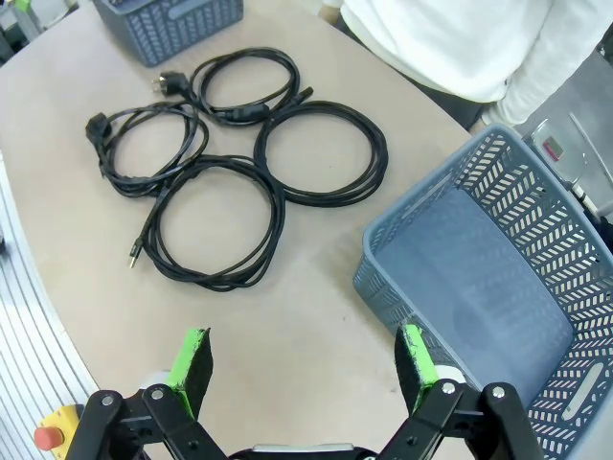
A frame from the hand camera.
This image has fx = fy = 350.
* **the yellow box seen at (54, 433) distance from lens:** 13.8 in
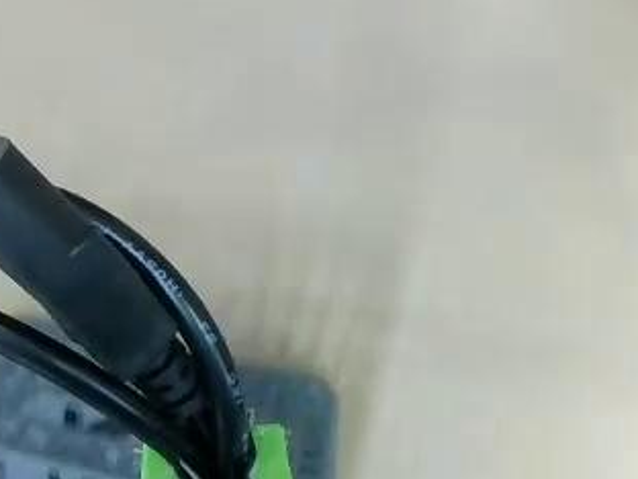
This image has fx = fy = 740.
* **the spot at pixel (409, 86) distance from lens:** 13.0 in
